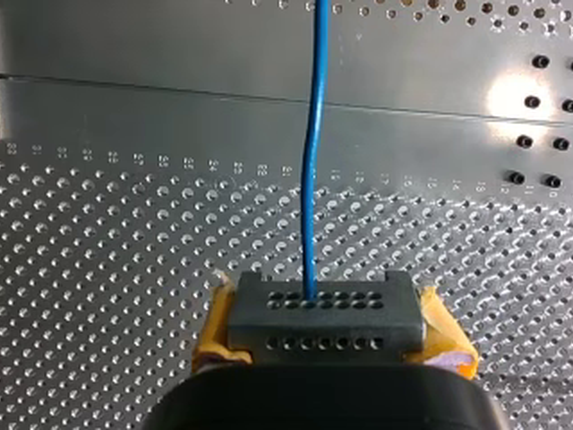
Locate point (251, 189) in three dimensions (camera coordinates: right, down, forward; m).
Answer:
(-0.029, -0.021, 0.447)

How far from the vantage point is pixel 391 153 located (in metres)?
0.43

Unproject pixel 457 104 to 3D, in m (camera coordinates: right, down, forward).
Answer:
(0.134, -0.086, 0.419)

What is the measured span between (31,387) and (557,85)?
0.53 metres

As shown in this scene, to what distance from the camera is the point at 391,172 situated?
0.44m

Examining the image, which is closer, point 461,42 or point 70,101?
point 461,42

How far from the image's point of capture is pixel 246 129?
0.43m

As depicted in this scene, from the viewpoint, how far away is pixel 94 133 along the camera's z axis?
0.44 meters

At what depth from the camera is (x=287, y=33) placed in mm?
411

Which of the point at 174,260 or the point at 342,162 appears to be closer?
the point at 342,162

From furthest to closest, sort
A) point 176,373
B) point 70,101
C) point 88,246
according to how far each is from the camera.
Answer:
point 176,373 → point 88,246 → point 70,101

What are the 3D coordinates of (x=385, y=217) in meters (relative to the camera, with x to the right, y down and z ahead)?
(0.083, 0.002, 0.448)

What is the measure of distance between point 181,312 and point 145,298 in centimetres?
3.3

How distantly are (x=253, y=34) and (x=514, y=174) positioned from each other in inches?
9.22

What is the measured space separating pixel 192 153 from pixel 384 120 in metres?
0.15

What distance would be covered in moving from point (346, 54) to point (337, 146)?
0.07 m

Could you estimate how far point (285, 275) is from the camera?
0.47 meters

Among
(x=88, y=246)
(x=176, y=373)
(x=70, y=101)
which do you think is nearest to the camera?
(x=70, y=101)

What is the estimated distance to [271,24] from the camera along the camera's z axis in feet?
1.34

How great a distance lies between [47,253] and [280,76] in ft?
0.81

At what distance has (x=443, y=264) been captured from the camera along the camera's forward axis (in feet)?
1.50

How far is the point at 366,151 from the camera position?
433 mm

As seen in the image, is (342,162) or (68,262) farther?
(68,262)
